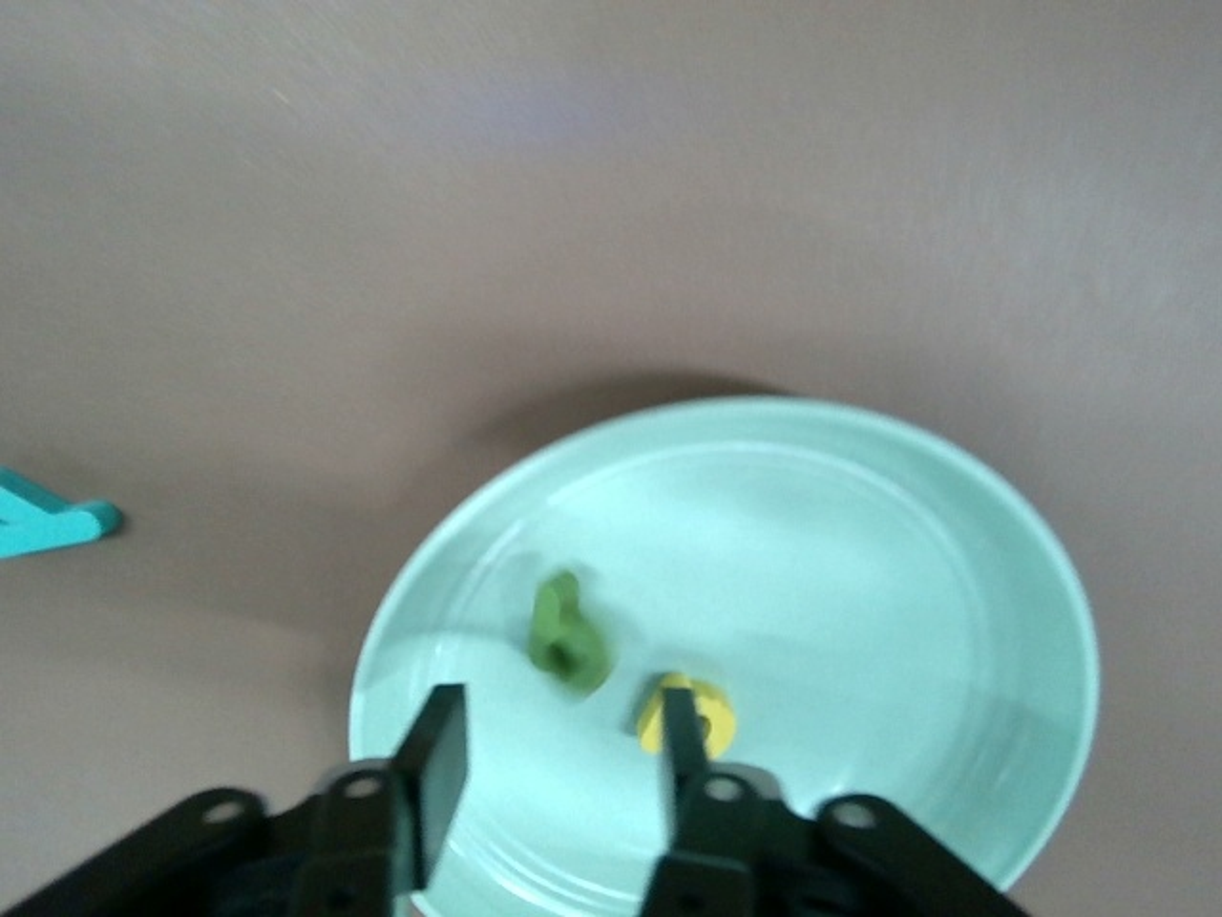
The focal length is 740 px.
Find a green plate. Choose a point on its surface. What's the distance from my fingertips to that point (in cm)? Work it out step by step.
Where the fingertips would meet: pixel (567, 730), depth ≈ 16.4 cm
Green plate: pixel (816, 558), depth ≈ 20.1 cm
Ahead = object depth - fingertip depth = 20.1 - 16.4 = 3.7 cm
Right of the fingertips ≈ 6.5 cm
Down from the fingertips ≈ -3.3 cm
Total distance = √(ahead² + right² + down²) = √(3.7² + 6.5² + (-3.3)²) = 8.2 cm
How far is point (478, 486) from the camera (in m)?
0.196
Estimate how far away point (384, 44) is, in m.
0.162
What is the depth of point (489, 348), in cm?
18.5
